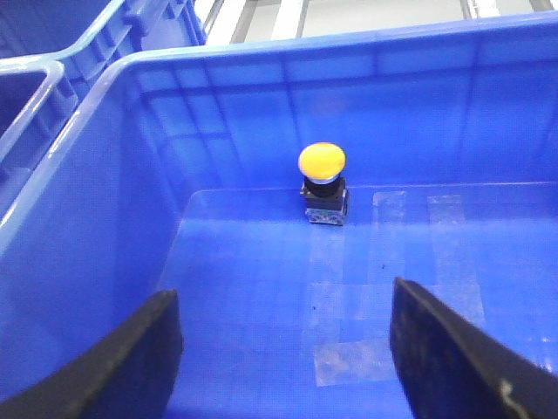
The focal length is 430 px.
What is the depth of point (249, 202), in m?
0.444
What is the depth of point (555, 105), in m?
0.329
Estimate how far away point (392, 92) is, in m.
0.338
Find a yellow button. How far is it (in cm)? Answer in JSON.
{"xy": [323, 161], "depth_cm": 35.4}
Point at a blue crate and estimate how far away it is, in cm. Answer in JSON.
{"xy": [166, 187], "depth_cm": 41.8}
